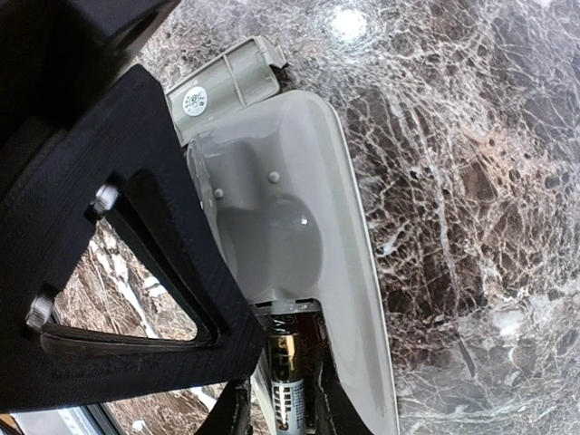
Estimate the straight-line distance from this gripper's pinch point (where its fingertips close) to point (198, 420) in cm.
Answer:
8.3

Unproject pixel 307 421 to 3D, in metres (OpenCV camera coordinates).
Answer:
(0.009, 0.066, 0.086)

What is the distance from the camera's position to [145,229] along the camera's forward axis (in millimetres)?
68

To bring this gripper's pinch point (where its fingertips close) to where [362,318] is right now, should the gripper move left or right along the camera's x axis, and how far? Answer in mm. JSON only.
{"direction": "right", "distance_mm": 23}

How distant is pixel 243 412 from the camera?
0.071 m

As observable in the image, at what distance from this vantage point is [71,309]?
163mm

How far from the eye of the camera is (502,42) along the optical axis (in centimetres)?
6.7

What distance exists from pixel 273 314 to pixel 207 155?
0.158 feet

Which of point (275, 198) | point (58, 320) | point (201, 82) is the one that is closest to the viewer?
point (275, 198)

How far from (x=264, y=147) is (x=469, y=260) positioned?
70 millimetres

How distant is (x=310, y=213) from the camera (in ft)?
0.252

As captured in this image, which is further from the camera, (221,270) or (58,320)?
(58,320)

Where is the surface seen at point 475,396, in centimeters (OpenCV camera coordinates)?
(7.2, 6.6, 8.6)

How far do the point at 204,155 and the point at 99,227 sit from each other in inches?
3.58

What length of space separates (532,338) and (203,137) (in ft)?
0.415

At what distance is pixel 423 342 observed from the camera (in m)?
0.091

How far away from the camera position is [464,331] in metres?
0.086

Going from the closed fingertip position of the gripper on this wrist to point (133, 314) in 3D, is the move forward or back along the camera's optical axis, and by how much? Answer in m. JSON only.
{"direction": "forward", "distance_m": 0.045}

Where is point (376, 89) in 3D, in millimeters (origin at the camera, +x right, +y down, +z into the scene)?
(29, -39, 85)

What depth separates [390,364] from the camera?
9.6 cm

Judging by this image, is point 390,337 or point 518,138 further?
point 390,337

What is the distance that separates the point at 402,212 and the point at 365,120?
0.097ft

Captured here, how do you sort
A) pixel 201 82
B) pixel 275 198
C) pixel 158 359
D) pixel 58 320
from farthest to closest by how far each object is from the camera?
pixel 58 320
pixel 201 82
pixel 275 198
pixel 158 359

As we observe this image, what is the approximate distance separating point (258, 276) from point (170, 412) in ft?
0.411

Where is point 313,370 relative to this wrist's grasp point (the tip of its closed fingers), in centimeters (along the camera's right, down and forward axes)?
(0.9, -0.5, -0.6)

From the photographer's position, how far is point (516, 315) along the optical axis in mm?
78

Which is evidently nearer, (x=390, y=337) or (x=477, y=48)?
(x=477, y=48)
